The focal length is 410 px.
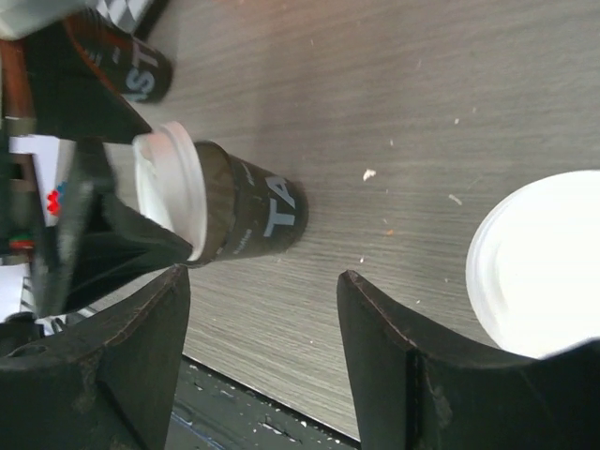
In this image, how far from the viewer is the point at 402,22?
11.71 inches

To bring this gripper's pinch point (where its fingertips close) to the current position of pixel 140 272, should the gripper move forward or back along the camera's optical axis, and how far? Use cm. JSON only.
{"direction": "forward", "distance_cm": 6.4}

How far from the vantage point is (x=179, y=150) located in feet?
0.76

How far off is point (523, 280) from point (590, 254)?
28 mm

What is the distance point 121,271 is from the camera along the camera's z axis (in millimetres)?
200

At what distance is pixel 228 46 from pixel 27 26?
322mm

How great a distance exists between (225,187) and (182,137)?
0.129 feet

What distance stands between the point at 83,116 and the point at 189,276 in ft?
0.72

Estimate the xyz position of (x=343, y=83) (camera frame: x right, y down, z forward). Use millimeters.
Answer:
(34, -111, 323)

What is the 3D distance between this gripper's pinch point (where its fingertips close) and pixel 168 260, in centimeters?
9.4

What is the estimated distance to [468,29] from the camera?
0.27 metres

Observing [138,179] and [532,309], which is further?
[138,179]

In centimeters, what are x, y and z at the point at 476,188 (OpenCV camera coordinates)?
(10.8, -2.2, 25.8)

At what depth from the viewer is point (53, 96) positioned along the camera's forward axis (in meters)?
0.21

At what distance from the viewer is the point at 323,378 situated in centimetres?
31.1

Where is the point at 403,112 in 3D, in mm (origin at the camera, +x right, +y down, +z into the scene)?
(72, -79, 291)

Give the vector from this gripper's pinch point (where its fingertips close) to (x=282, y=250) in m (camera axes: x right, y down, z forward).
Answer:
(-0.001, 0.002, 0.189)

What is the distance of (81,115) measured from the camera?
9.11 inches

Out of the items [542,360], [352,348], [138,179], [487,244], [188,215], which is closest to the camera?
[542,360]

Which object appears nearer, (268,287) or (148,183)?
(148,183)

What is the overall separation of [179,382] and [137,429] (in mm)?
356

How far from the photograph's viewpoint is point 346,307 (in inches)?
5.15

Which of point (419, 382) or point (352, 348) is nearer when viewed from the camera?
point (419, 382)

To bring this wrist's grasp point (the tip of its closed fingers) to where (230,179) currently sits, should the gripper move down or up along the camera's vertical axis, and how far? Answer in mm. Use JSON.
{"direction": "up", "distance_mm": 48}

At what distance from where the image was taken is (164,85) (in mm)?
461

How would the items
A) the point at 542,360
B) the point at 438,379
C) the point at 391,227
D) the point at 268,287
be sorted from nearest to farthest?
1. the point at 542,360
2. the point at 438,379
3. the point at 391,227
4. the point at 268,287

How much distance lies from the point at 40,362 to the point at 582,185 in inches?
8.09
